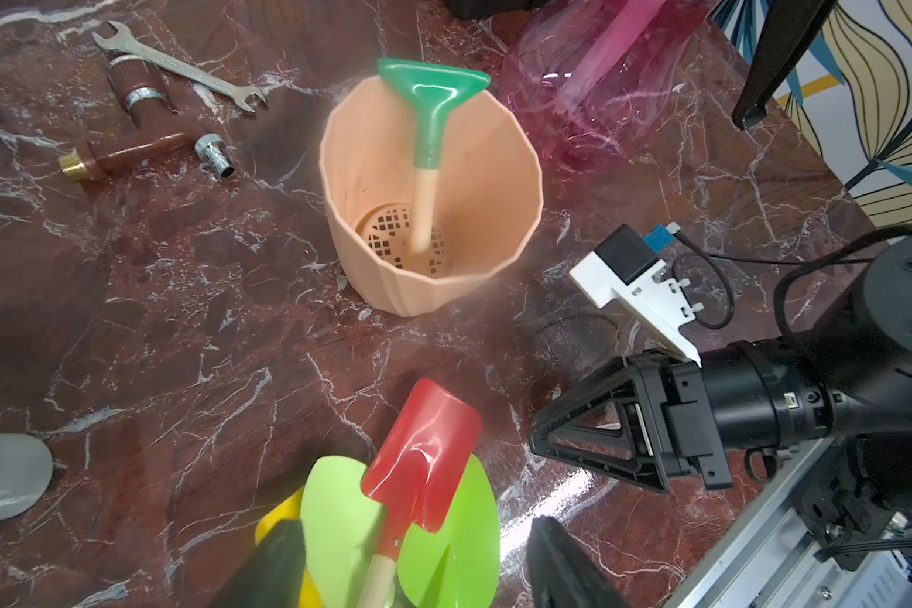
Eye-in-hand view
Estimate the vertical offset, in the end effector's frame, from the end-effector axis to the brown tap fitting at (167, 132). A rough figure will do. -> Up: 7 cm.
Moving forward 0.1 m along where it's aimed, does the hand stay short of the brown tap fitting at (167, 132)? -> Yes.
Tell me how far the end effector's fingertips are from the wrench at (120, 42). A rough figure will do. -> 44 cm.
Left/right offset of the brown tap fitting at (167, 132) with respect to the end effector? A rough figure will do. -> Left: 20 cm.
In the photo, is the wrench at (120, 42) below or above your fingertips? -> Above.
